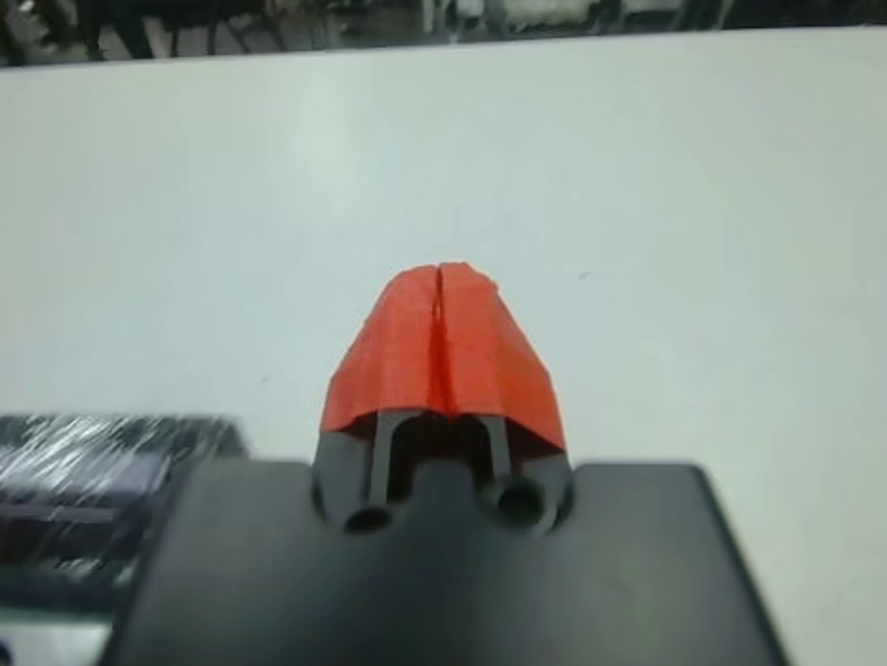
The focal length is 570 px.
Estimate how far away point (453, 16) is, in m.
3.034
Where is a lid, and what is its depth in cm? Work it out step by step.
Location: (44, 467)
Endpoints: (35, 415), (35, 611)
Size in pixels = 611 − 415 = 196 px
Actual size ≈ 6.2 cm
Depth = focal length × actual size / size in pixels = 570 × 6.2 / 196 = 18.0 cm
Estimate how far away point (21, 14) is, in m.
2.933
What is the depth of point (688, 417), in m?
0.195
